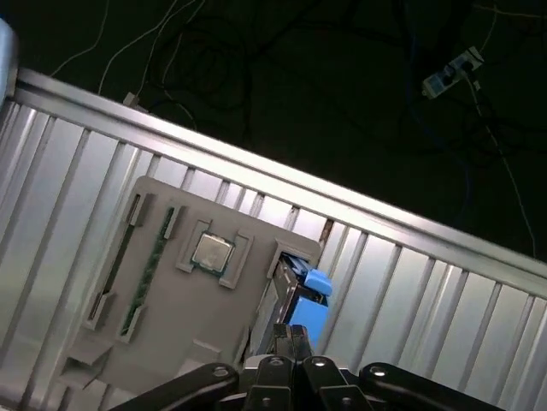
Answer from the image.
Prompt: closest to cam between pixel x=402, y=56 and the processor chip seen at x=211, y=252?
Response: processor chip seen at x=211, y=252

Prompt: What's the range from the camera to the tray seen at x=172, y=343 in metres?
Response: 0.355

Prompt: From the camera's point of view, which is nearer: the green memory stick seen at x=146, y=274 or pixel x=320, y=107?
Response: green memory stick seen at x=146, y=274

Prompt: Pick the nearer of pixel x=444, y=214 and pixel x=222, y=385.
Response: pixel x=222, y=385

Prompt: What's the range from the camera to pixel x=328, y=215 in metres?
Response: 0.368

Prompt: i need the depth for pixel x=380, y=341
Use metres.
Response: 0.367

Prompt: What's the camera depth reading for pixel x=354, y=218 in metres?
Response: 0.368

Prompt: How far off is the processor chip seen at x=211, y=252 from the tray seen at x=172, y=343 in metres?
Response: 0.108

